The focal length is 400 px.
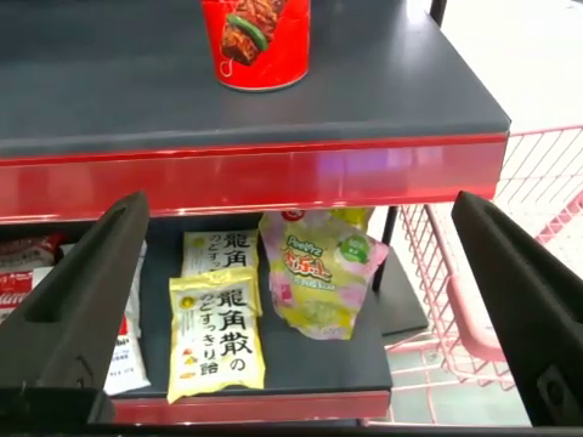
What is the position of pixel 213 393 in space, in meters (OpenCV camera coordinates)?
(-0.109, 0.243, 0.541)

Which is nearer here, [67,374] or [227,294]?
[67,374]

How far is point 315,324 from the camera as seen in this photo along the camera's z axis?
1.901ft

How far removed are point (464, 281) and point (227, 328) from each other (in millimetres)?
335

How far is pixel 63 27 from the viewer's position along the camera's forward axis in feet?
1.19

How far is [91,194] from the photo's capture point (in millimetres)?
243

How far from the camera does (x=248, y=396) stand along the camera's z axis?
1.776 feet

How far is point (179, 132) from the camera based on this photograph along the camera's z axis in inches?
9.15

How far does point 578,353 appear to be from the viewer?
7.6 centimetres

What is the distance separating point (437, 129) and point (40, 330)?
0.22 metres

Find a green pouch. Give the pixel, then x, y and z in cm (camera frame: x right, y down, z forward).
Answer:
[324, 273], at (4.3, 7.2, 52.4)

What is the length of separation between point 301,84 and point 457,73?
106 millimetres

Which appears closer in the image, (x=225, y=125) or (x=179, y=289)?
(x=225, y=125)

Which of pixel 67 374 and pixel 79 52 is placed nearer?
pixel 67 374

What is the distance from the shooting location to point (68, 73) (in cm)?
29.8

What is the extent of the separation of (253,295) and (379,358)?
206mm

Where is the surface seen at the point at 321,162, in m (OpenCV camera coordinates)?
(0.017, -0.034, 0.240)

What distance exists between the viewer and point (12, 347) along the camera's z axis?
6.7 centimetres
